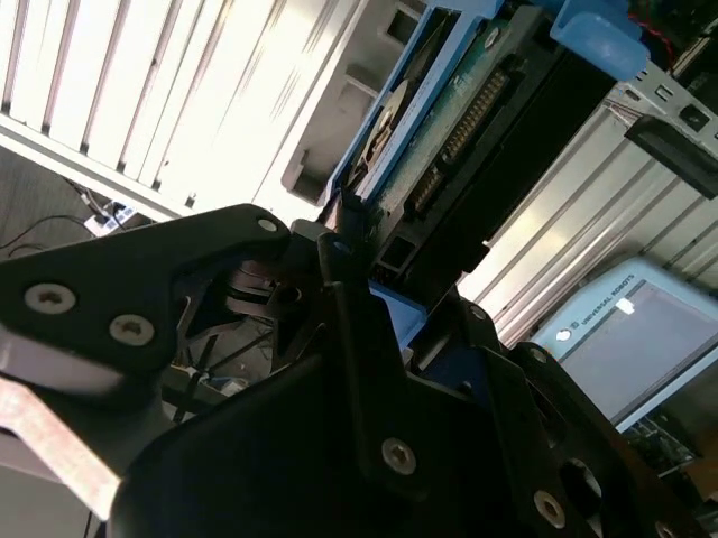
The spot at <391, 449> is 420 mm above the tabletop.
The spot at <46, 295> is 408 mm above the tabletop.
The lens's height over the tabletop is 461 mm.
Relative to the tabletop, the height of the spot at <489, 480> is 417 mm.
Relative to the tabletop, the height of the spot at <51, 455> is 423 mm.
